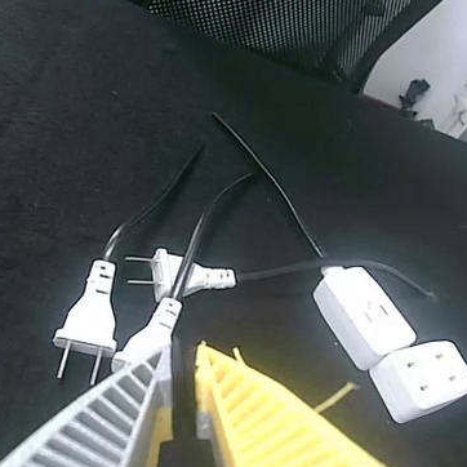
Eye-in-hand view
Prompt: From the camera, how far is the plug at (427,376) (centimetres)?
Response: 27.3 cm.

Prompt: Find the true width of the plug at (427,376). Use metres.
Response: 0.029 m.

